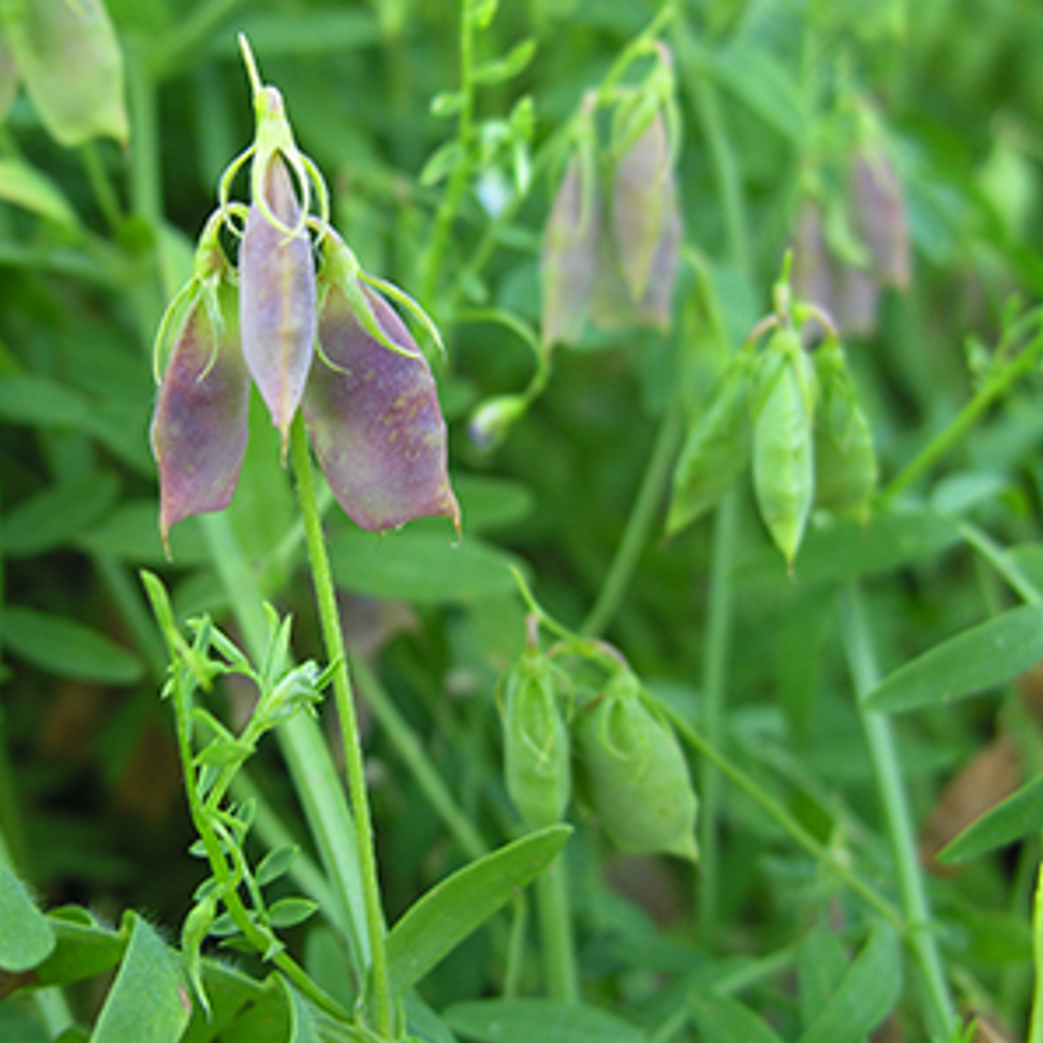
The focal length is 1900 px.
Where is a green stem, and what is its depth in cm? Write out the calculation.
Position in the image: (348, 740)
Edges: (299, 418), (390, 1034)
Apparent size = √((390 - 299)² + (1034 - 418)²) = 623 px
Actual size ≈ 5.2 cm
Distance from the camera = focal length · actual size / apparent size = 1900 · 5.2 / 623 = 15.9 cm
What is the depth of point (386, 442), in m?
0.148
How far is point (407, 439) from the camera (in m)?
0.147
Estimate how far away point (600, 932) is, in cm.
20.8
